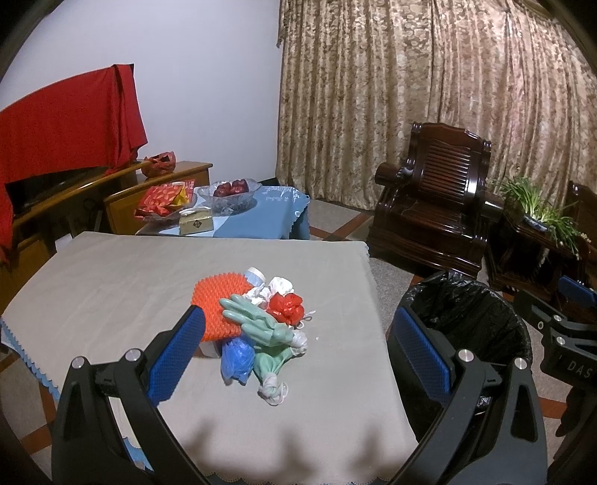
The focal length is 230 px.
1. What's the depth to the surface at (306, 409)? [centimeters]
approx. 26.9cm
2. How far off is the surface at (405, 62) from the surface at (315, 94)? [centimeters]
approx. 102.4cm
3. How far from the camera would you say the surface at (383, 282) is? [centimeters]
approx. 130.5cm
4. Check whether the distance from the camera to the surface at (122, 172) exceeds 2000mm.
no
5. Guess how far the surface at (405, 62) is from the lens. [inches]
approx. 55.7in
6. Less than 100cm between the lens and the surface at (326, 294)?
yes
